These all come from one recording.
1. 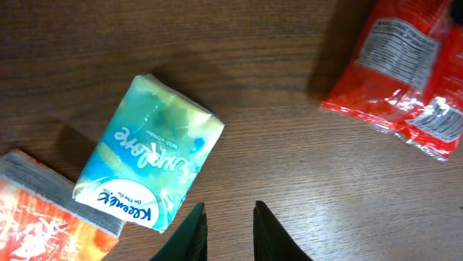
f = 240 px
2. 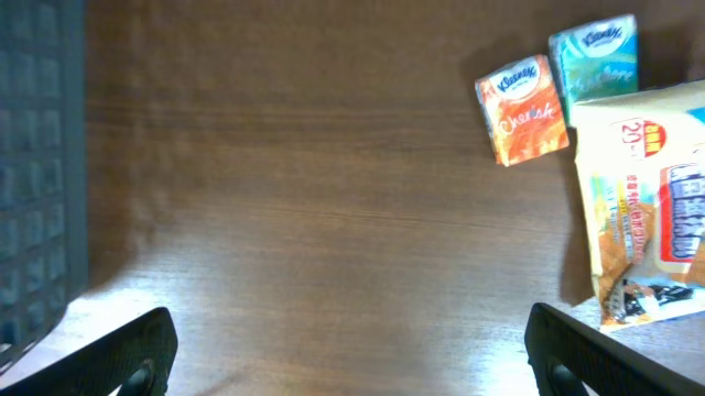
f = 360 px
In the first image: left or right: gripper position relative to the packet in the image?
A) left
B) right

A

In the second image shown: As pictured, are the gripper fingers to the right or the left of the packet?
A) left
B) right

A

